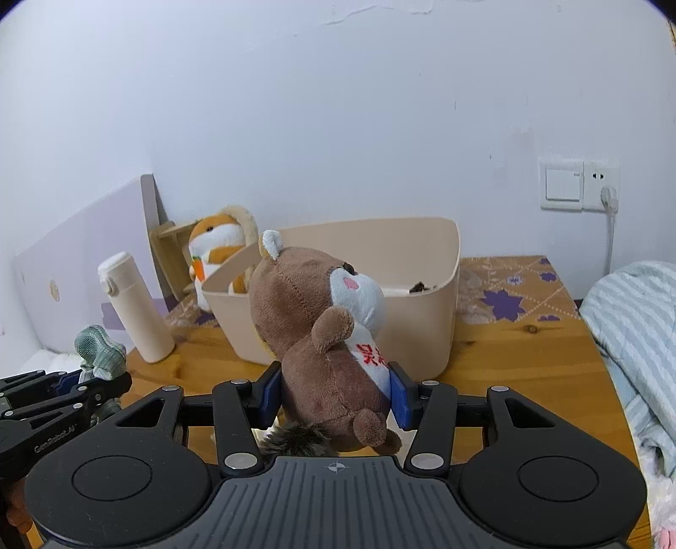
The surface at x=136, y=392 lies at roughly 39.4 cm from the camera.
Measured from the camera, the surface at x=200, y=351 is 45.9 cm away.
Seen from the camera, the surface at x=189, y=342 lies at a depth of 48.6 cm.
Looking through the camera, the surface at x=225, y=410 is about 7.9 cm away.
